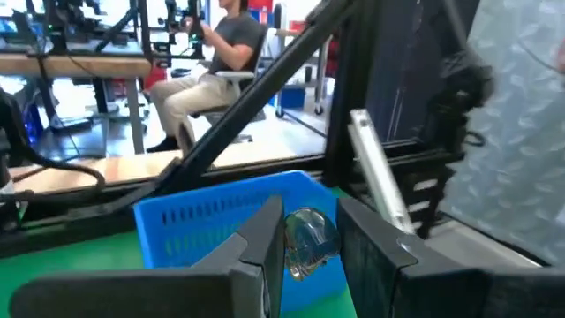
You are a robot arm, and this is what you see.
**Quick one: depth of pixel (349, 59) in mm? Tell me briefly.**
292 mm or so.

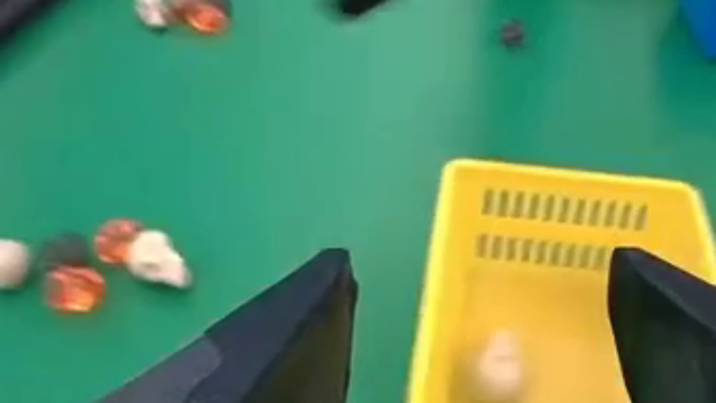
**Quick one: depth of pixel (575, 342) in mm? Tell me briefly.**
299 mm or so.

